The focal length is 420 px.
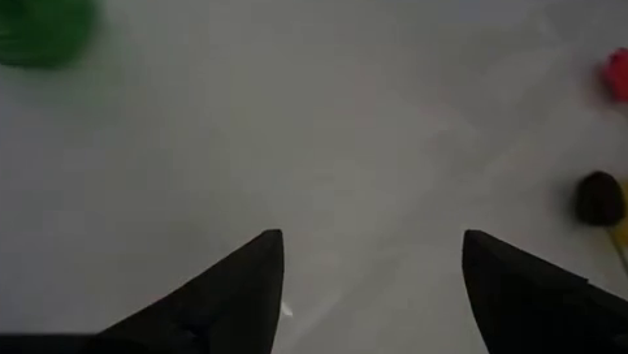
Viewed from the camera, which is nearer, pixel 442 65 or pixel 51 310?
pixel 51 310

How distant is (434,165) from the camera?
31.3cm

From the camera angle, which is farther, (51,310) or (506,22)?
(506,22)

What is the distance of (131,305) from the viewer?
24.4cm

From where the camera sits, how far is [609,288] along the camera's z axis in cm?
34.5

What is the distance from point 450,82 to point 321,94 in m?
0.109

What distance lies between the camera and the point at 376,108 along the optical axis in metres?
0.306

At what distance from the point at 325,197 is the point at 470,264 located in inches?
7.40

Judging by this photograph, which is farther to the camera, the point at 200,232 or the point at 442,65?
the point at 442,65

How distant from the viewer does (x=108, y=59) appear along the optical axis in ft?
0.851

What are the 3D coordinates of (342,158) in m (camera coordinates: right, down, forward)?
(0.020, -0.013, 0.293)

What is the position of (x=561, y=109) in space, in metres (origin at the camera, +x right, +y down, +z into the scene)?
(0.218, -0.059, 0.358)

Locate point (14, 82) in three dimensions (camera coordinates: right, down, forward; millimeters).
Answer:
(-167, -53, 244)

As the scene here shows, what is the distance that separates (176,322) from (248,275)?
0.062 ft

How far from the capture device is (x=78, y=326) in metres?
0.236

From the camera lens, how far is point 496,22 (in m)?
0.350

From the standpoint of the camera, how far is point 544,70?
35.8 cm

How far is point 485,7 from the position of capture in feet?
1.145

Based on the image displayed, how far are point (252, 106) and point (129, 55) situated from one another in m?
0.080

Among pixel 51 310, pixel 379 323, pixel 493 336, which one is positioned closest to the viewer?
pixel 493 336

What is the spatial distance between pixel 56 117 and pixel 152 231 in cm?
8.4

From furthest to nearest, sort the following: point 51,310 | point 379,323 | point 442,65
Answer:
point 442,65 → point 379,323 → point 51,310

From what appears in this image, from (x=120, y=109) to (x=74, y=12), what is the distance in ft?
0.187
